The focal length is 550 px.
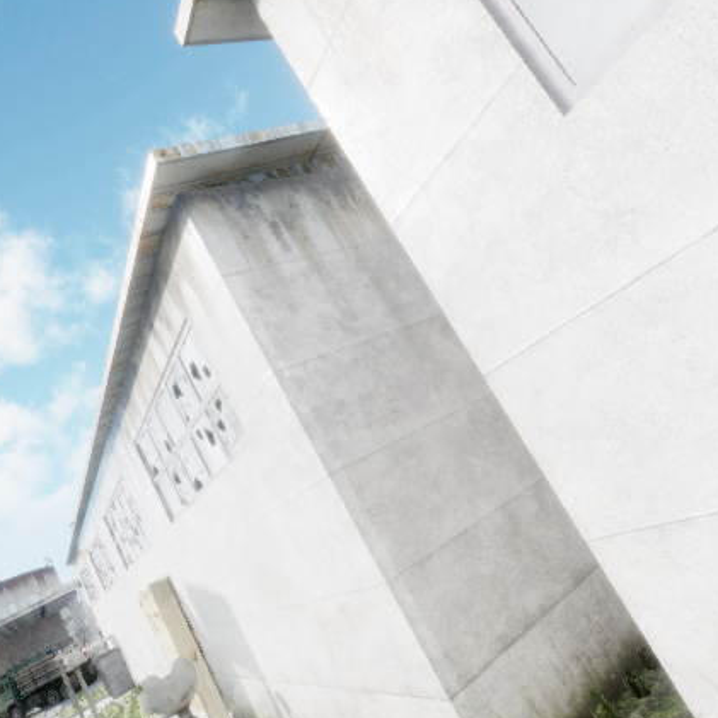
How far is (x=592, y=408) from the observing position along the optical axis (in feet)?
11.9

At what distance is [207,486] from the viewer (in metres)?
9.32

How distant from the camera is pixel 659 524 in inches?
138

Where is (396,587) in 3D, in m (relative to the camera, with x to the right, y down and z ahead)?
(0.39, 2.53, 5.88)

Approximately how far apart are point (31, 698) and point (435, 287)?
50079 millimetres

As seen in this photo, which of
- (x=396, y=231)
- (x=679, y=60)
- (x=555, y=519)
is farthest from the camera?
(x=555, y=519)

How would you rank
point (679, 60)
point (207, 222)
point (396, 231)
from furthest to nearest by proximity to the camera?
point (207, 222)
point (396, 231)
point (679, 60)

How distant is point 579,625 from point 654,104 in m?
6.10

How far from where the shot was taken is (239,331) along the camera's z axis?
6.72 meters

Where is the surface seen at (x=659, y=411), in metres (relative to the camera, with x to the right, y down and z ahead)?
(1.68, 0.32, 3.34)

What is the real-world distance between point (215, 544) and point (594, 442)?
791cm

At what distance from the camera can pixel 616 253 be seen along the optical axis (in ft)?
10.8

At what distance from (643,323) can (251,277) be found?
4.73 metres

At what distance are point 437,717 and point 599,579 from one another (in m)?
2.94

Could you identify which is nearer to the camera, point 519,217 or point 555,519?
point 519,217

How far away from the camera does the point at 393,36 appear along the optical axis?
3.99 meters

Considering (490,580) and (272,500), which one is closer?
(490,580)

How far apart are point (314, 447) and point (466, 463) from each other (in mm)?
2162

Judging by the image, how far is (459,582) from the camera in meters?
6.31

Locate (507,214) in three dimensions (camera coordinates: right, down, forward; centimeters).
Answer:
(90, -89, 371)

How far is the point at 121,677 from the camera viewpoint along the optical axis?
999 inches

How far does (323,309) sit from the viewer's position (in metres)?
7.23

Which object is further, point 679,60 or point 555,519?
point 555,519
